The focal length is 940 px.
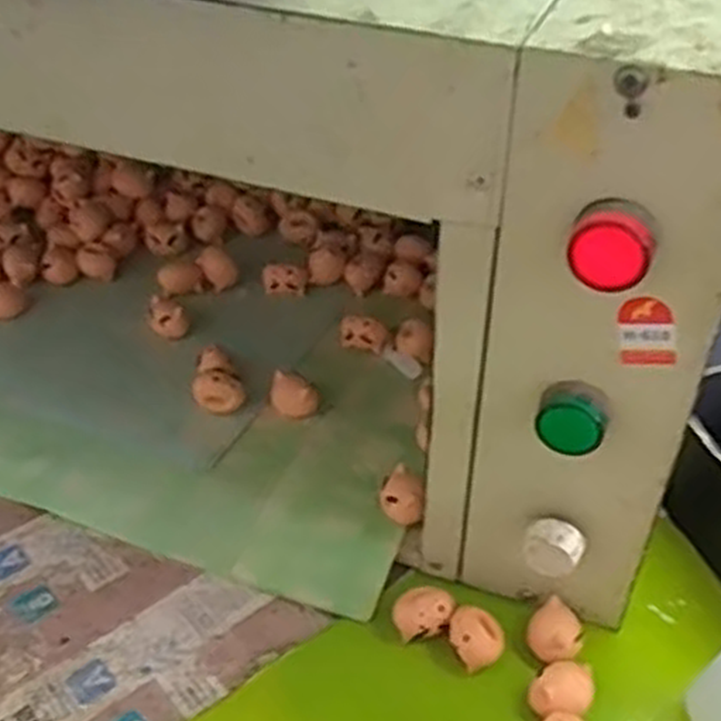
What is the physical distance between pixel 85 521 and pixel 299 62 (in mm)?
304

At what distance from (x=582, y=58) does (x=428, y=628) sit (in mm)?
270

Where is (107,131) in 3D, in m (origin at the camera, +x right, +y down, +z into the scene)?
(-0.109, -0.098, 0.414)

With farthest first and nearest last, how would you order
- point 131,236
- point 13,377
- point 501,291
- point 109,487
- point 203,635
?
point 131,236, point 13,377, point 109,487, point 203,635, point 501,291

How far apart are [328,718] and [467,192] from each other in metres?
0.248

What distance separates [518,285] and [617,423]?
73mm

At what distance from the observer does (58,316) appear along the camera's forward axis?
0.670 meters

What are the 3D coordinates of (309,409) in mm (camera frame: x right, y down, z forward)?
(-31, 30, 569)

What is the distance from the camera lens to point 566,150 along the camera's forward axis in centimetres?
32.0

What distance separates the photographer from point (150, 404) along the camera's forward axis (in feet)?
1.909

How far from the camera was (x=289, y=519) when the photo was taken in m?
0.511

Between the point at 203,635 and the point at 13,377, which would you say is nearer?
the point at 203,635

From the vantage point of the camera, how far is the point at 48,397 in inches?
23.52

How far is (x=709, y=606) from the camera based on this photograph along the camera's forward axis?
47.6 centimetres

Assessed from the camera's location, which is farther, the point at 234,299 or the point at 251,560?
the point at 234,299

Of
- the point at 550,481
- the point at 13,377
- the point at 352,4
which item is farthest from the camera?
the point at 13,377

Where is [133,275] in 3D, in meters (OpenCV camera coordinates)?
(-0.168, -0.062, 0.699)

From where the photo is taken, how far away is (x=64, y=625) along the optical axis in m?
0.477

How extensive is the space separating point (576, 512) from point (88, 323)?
380mm

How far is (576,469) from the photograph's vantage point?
405 millimetres

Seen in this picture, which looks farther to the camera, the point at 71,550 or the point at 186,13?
the point at 71,550

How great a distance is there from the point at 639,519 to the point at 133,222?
1.533 ft

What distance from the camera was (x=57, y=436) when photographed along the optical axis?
57.0 cm
